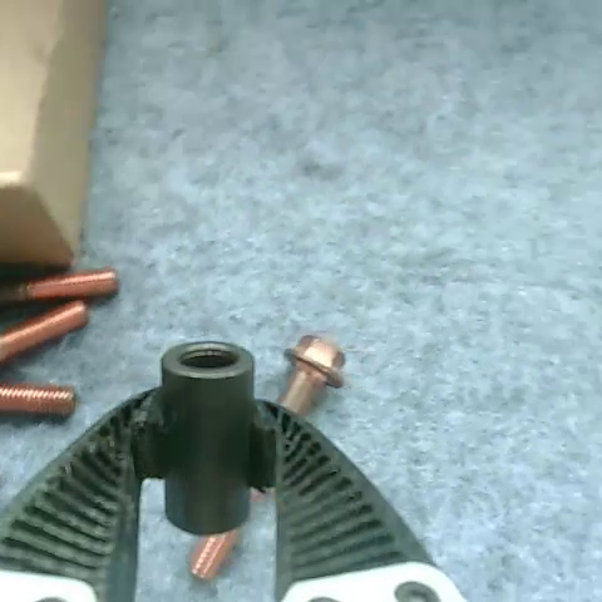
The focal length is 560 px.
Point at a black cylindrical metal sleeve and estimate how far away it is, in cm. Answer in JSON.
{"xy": [207, 401], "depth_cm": 10.9}
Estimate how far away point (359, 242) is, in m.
0.195
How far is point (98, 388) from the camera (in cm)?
17.9
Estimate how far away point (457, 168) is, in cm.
20.5
